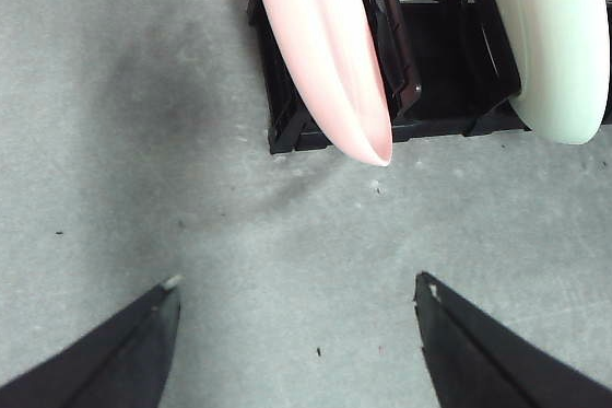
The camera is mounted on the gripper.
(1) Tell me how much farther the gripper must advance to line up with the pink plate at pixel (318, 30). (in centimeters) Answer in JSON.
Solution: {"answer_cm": 12.2}
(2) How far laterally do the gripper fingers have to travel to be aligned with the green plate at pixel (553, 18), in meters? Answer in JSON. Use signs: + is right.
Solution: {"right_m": 0.134}
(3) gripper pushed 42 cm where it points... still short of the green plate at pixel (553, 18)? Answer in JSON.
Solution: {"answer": false}
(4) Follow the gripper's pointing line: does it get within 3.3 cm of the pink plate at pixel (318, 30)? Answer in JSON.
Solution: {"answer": false}
